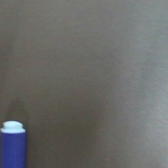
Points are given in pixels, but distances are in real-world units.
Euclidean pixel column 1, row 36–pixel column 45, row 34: 1.1 inches
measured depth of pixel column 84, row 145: 7.5 inches
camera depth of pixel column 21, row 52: 7.7 inches
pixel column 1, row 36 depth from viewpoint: 7.7 inches
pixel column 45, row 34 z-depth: 7.7 inches
